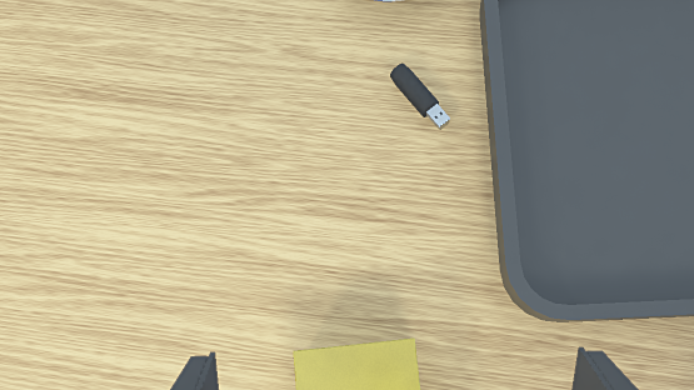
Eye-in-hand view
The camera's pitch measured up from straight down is 16°.
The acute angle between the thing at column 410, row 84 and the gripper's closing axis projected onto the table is 53°.
